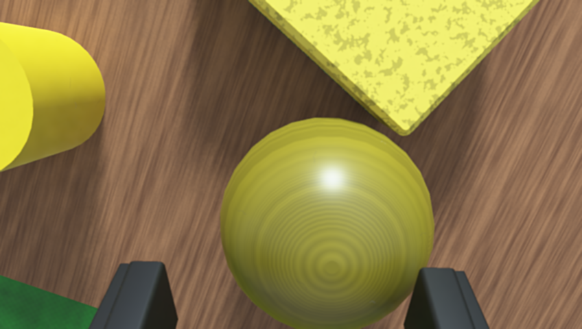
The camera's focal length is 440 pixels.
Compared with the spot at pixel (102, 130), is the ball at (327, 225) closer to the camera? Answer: Yes.
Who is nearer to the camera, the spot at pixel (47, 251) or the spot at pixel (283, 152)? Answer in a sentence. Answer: Of the spot at pixel (47, 251) and the spot at pixel (283, 152), the shallower in depth is the spot at pixel (283, 152).
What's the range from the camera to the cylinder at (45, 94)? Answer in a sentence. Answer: The estimated depth of the cylinder at (45, 94) from the camera is 130 millimeters.
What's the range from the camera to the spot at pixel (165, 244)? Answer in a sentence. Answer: Seen from the camera, the spot at pixel (165, 244) lies at a depth of 182 millimeters.
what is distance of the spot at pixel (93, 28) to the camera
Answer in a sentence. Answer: From the lens, the spot at pixel (93, 28) is about 165 millimeters away.
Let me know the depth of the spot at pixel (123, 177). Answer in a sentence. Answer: Relative to the camera, the spot at pixel (123, 177) sits at a depth of 176 millimeters.
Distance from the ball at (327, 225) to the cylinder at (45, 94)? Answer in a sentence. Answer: Taking depth into account, the cylinder at (45, 94) and the ball at (327, 225) are 92 millimeters apart.
